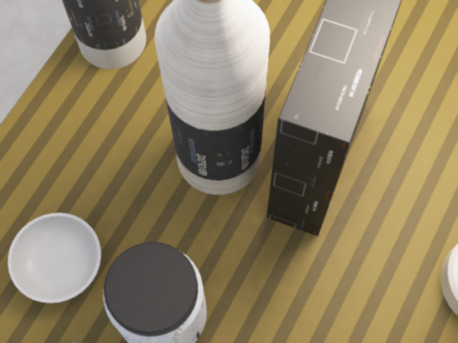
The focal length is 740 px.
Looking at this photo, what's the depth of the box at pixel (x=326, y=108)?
21.6 inches

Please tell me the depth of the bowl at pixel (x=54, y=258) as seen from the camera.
29.1 inches

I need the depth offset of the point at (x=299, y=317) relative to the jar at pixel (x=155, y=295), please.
4.2 inches

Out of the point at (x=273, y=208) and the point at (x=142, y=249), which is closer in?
the point at (x=142, y=249)

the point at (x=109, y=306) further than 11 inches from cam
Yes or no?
yes

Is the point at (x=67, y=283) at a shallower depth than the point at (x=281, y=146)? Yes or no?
no

